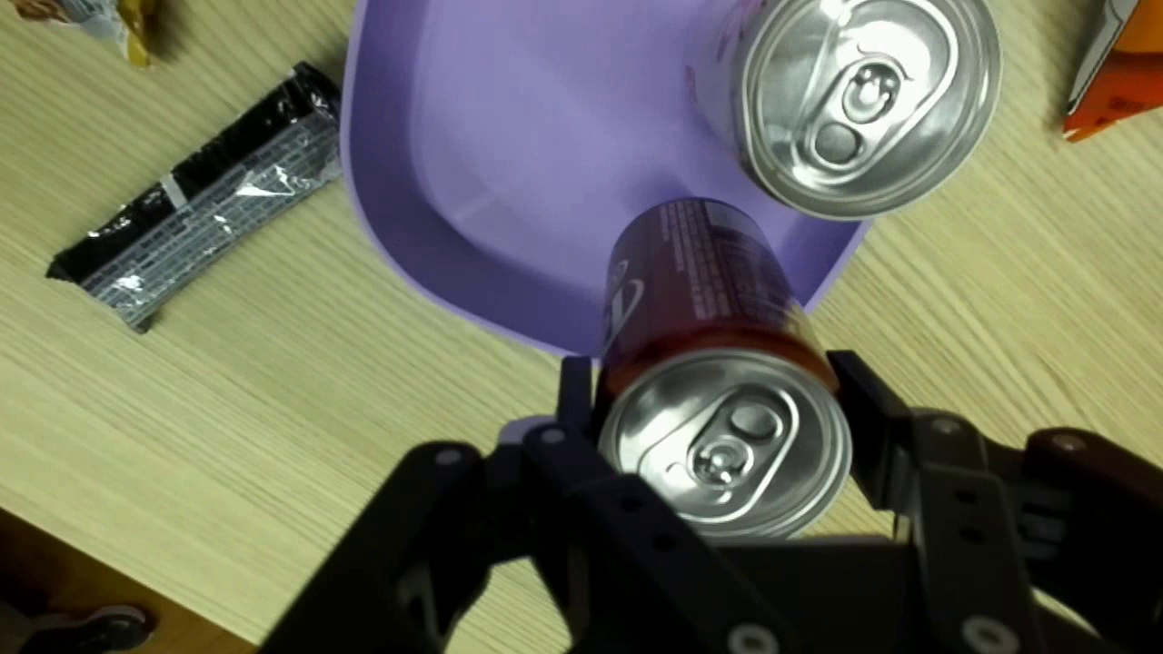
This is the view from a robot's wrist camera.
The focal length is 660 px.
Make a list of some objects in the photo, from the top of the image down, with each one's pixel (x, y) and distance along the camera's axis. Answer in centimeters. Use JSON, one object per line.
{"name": "orange snack package", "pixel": [1120, 75], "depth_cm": 21.2}
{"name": "silver soda can", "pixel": [837, 109], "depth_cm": 14.1}
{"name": "black snack bar wrapper", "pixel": [282, 150], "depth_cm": 24.4}
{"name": "purple plastic tray", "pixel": [496, 153], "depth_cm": 25.8}
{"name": "silver soda can", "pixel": [746, 446], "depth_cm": 14.2}

